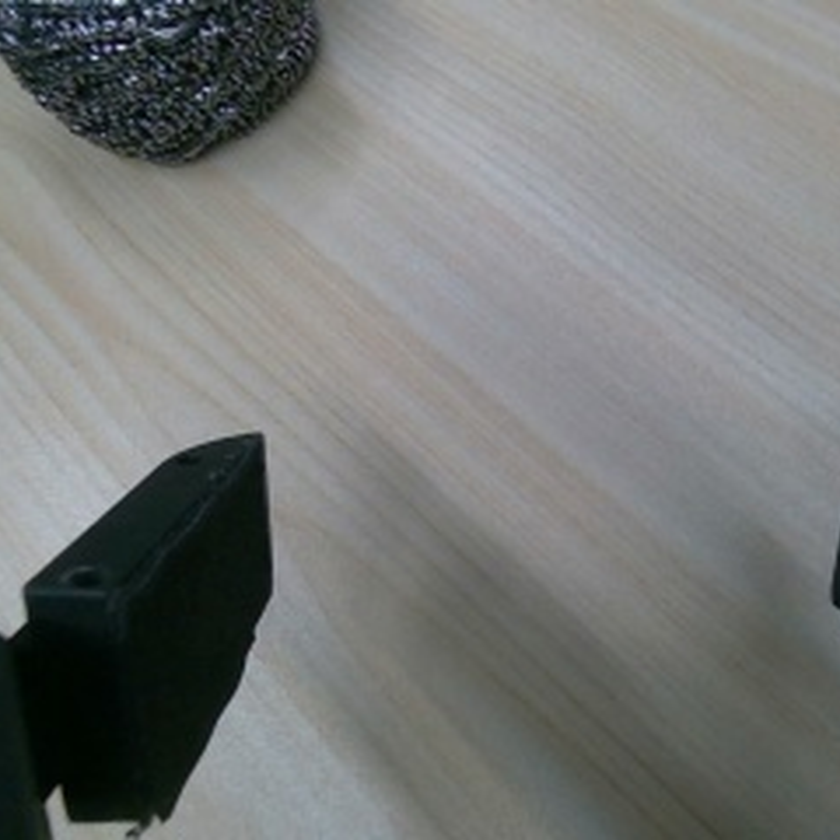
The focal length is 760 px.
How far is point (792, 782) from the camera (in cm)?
11.0
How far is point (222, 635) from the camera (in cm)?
8.1
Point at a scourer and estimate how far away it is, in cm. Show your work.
Position in the image: (148, 64)
Opposite edges: (19, 82), (299, 82)
Size in the image = 299 − 19 = 280 px
Real size ≈ 4.9 cm
Distance from the camera = focal length × real size ÷ size in the image = 760 × 4.9 ÷ 280 = 13.3 cm
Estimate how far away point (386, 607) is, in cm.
12.4
